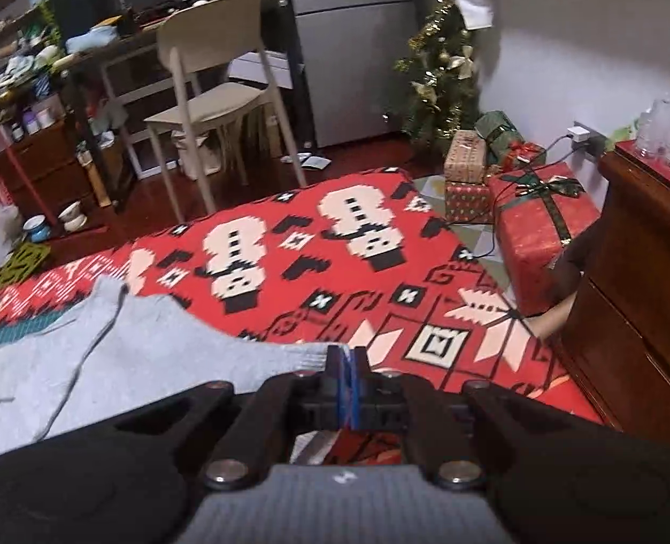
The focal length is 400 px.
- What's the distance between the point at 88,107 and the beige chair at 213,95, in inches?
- roughly 30.5 inches
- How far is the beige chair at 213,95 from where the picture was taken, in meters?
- Close to 1.182 meters.
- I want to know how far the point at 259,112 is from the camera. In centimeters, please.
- Depth: 159.3 centimeters.
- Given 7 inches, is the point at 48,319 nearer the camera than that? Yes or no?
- No.
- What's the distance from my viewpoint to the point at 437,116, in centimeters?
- Approximately 134.4 centimeters.
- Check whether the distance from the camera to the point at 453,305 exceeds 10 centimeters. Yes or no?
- Yes.
